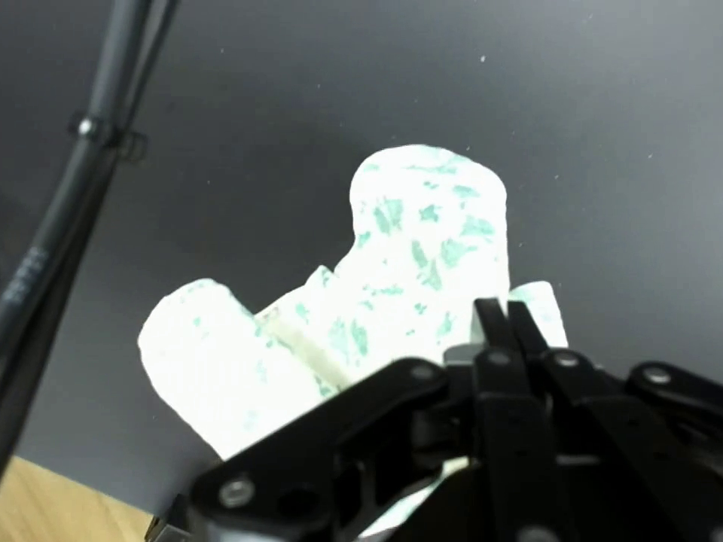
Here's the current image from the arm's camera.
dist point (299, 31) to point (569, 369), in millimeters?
Somewhere around 311 millimeters.

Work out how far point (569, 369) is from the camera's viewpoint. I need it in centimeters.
12.1 centimeters.

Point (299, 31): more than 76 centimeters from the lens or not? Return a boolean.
false

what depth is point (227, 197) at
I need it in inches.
Point (227, 197) sits about 16.0 inches away.

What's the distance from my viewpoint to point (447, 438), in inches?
4.8 inches.

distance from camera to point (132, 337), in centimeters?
45.2 centimeters, roughly.

